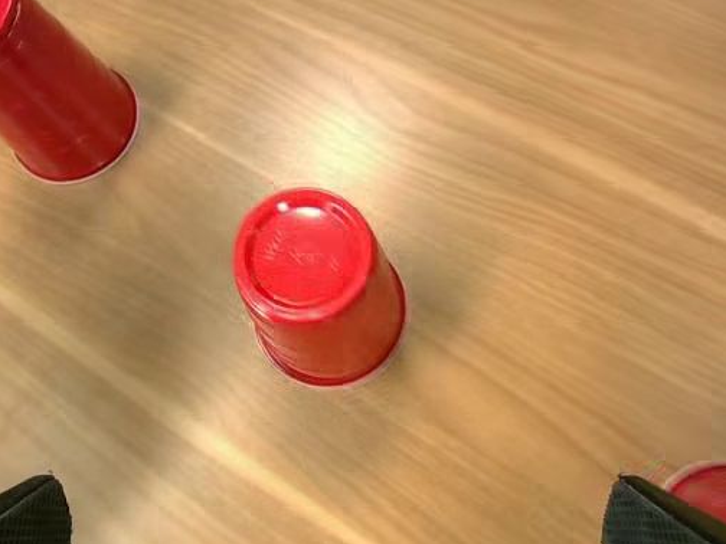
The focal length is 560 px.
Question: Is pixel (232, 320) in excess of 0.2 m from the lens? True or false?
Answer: True.

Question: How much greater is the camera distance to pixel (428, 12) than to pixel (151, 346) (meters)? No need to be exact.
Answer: It's 0.06 m deeper.

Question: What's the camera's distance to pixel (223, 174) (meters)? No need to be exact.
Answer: 0.38 m.

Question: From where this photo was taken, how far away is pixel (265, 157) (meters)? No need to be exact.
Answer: Somewhere near 0.38 m.

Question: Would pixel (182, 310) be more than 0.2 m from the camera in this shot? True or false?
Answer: True.

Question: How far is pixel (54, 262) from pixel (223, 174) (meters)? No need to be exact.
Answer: Just about 0.13 m.

